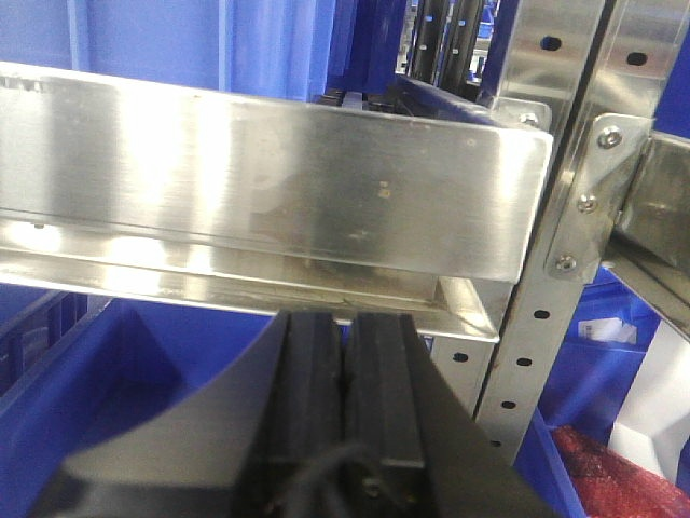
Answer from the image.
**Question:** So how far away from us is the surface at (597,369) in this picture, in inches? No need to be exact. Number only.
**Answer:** 36

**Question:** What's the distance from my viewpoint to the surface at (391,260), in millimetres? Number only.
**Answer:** 243

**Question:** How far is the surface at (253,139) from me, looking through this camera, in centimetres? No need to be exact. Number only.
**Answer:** 22

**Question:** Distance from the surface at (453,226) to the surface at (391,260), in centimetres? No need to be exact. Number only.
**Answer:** 3

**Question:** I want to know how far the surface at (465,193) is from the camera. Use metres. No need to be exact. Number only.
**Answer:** 0.23

